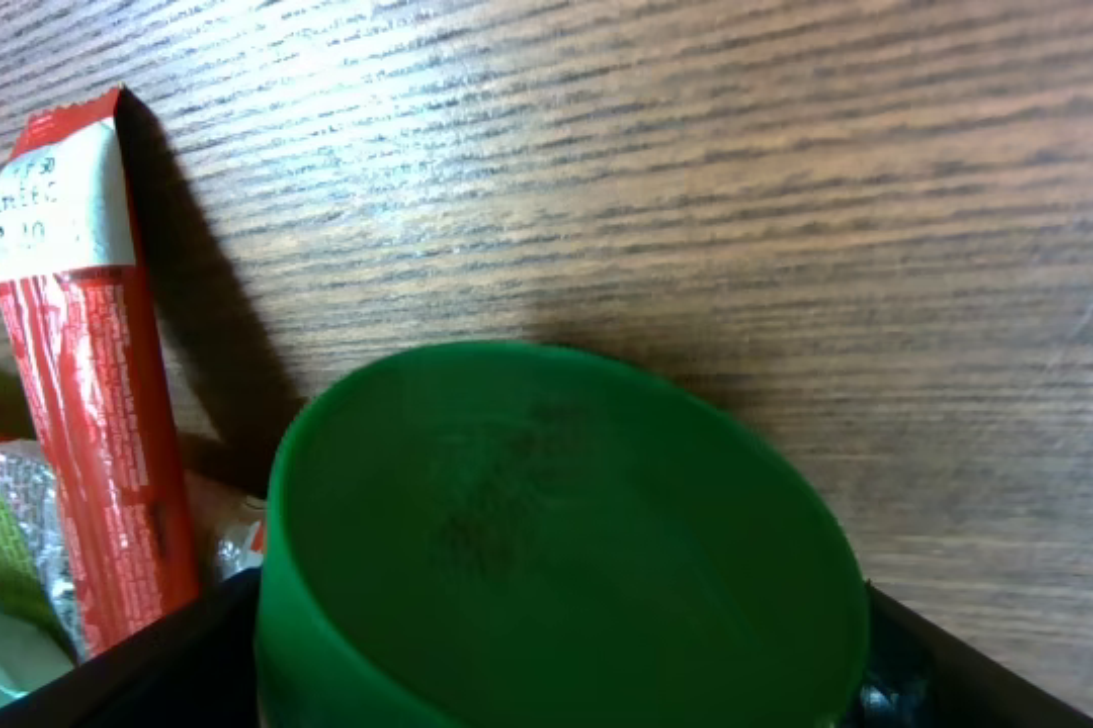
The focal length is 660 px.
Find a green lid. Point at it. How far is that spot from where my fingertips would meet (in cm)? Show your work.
Where the fingertips would meet: pixel (547, 603), depth ≈ 9.5 cm
Green lid: pixel (561, 559), depth ≈ 6.9 cm
Forward = object depth − fingertip depth = 6.9 − 9.5 = -2.6 cm
Right of the fingertips ≈ 0.2 cm
Down from the fingertips ≈ -1.4 cm
Distance = √(forward² + right² + down²) = √((-2.6)² + 0.2² + (-1.4)²) = 3.0 cm
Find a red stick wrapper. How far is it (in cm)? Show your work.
Location: (53, 211)
Opposite edges: (26, 385), (159, 363)
Size in the image = √((159 − 26)² + (385 − 363)²) = 135 px
True size ≈ 2.4 cm
Depth = focal length × true size / size in the image = 660 × 2.4 / 135 = 11.7 cm
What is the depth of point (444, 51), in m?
0.09
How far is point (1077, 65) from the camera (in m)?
0.07
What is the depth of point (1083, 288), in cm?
8.2
